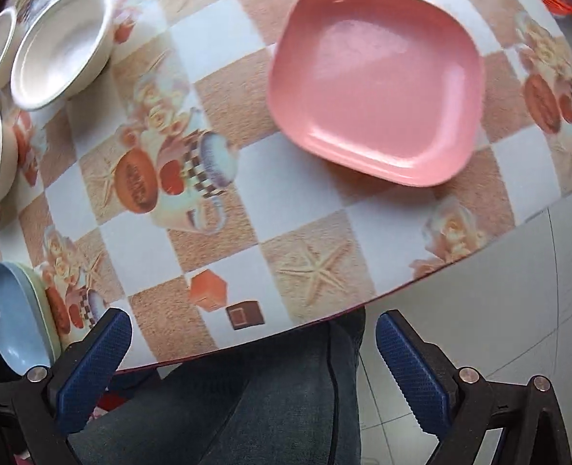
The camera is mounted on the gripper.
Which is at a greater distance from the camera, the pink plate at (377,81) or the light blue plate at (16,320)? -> The light blue plate
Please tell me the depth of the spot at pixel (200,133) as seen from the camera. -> 20.1 cm
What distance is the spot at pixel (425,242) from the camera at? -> 19.1 cm
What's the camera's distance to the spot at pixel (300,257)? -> 20.2 cm
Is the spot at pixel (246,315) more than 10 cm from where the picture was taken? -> Yes
